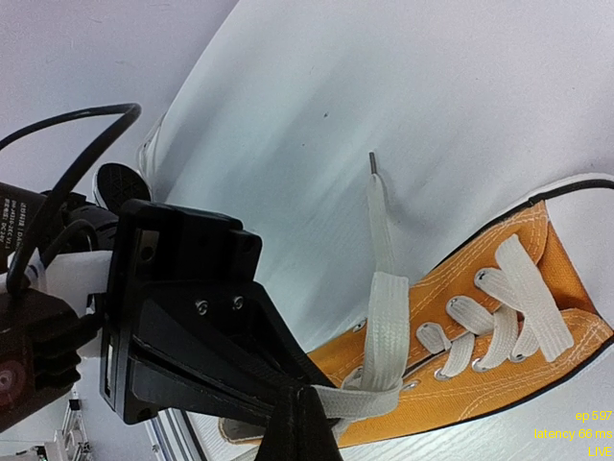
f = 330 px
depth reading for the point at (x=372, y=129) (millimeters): 229
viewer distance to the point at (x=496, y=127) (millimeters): 169
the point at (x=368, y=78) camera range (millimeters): 241
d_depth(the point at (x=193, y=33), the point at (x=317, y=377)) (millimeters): 345
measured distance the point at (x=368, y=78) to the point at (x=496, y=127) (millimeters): 113
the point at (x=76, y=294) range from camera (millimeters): 110
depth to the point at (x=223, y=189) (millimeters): 341
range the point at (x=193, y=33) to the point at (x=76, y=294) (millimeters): 504
